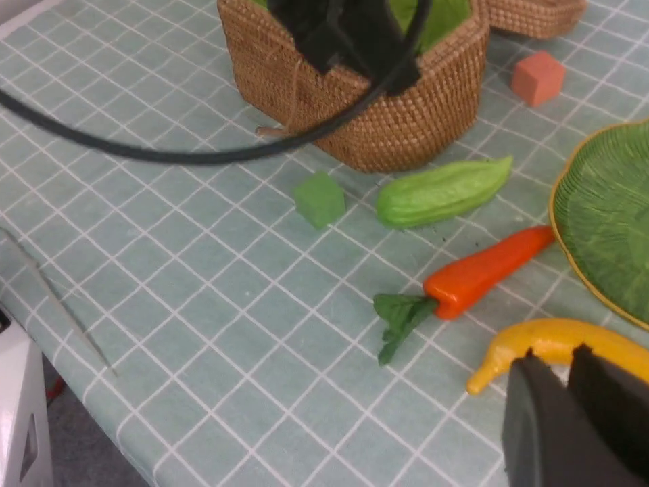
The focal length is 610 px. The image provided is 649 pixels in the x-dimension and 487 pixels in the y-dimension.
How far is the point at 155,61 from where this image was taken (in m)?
0.78

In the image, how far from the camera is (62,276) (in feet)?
1.92

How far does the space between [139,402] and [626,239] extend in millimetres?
439

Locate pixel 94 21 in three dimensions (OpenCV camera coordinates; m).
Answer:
(-0.314, -0.302, 0.843)

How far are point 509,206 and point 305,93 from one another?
22.1cm

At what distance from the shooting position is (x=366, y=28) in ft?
1.12

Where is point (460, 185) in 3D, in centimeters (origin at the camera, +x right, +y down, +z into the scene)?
(12.1, -5.1, 54.8)

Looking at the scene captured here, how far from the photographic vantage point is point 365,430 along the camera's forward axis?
0.47m

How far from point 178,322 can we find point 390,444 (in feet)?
0.70

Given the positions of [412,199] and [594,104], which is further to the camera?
[594,104]

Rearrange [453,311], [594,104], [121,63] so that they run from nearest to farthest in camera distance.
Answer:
[453,311]
[594,104]
[121,63]

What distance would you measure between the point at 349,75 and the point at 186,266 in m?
0.23

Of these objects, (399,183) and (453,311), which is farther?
(399,183)

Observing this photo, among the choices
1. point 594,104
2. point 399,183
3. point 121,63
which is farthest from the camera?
point 121,63

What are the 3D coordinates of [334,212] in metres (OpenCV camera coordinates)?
(0.010, -0.030, 0.582)

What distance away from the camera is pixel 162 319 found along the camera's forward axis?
54.5 cm

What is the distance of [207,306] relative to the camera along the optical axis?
549mm

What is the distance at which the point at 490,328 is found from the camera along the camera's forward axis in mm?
507

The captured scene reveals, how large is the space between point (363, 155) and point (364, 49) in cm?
25.2

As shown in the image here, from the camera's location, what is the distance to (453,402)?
473 mm

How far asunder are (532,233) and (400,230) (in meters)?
0.12

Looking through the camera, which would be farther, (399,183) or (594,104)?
(594,104)

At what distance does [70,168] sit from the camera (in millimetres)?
676
